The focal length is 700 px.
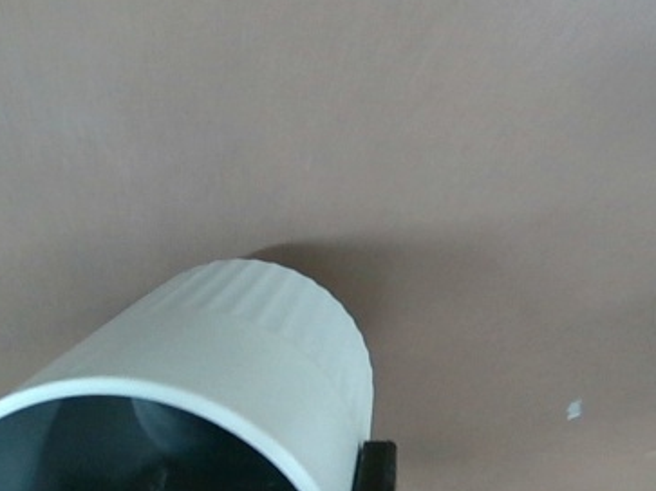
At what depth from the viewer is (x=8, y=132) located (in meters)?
0.240

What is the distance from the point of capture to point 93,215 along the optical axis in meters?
0.242

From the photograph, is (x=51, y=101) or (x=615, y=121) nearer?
(x=615, y=121)

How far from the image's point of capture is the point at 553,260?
0.224 metres

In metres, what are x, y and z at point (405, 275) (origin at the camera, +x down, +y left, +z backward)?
(0.010, -0.026, -0.231)

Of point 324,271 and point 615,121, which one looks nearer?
point 615,121

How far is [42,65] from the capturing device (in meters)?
0.234

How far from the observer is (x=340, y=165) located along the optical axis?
0.226m

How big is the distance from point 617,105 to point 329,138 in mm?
92

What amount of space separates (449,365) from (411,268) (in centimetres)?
3.6

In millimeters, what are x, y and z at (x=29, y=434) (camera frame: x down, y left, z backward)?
(43, 67, -167)

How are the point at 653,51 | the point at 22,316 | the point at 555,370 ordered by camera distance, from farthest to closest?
the point at 22,316 > the point at 555,370 > the point at 653,51

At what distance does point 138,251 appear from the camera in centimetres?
24.2

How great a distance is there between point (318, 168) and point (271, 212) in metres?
0.021

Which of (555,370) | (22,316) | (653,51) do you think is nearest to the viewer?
(653,51)

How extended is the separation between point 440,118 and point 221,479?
13.1 cm

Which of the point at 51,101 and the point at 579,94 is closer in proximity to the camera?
the point at 579,94

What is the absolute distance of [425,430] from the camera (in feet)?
0.788

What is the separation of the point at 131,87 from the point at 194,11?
0.105ft

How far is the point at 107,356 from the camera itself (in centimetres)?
13.3

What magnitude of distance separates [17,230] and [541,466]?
196 millimetres

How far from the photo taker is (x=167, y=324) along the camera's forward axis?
148 mm

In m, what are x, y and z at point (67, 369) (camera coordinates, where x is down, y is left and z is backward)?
(0.022, 0.046, -0.130)
